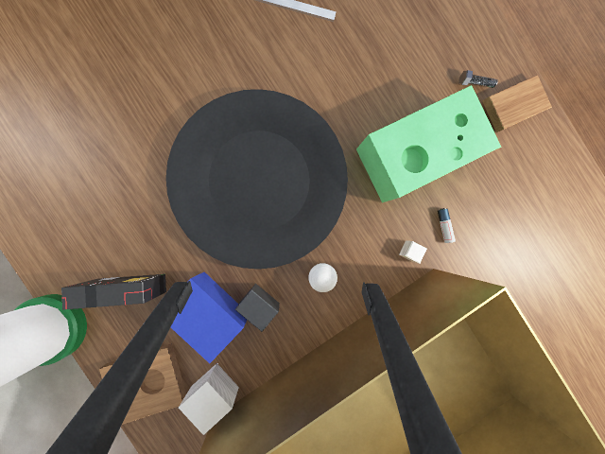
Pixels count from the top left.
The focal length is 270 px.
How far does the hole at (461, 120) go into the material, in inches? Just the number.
0.3
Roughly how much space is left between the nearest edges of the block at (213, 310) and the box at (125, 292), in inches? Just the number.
0.7
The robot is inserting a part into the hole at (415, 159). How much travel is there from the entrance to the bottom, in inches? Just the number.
0.6
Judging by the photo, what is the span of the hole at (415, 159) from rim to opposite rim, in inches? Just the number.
1.4
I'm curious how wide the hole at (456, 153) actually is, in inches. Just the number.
0.7
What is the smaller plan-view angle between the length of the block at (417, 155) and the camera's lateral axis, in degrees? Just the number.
26
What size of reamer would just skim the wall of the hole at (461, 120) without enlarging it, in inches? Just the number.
0.7
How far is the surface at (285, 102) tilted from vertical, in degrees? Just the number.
76
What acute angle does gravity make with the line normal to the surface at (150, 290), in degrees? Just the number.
90
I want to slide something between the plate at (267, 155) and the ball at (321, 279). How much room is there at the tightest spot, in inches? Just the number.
0.8
